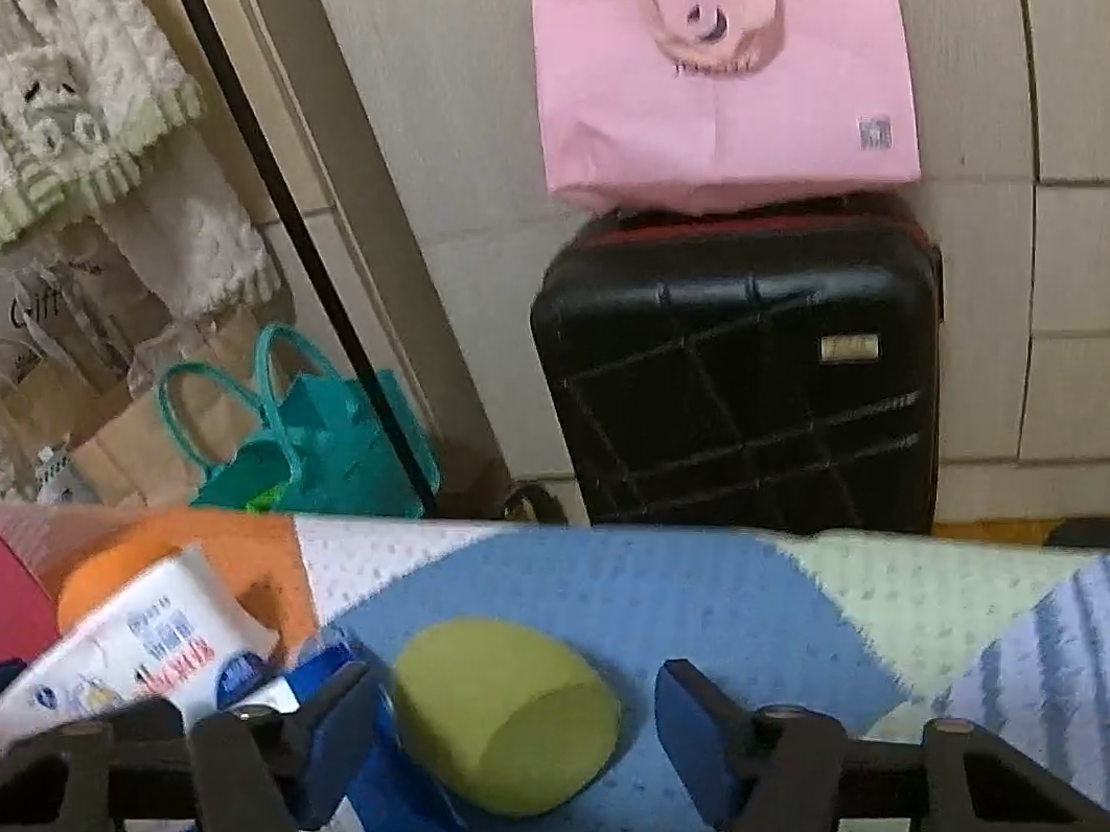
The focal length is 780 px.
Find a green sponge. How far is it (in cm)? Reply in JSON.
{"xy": [511, 729], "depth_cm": 14.4}
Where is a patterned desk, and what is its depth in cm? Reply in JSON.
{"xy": [731, 598], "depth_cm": 19.1}
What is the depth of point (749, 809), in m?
0.07
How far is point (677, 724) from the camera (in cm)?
11.9
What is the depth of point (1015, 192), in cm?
63.9
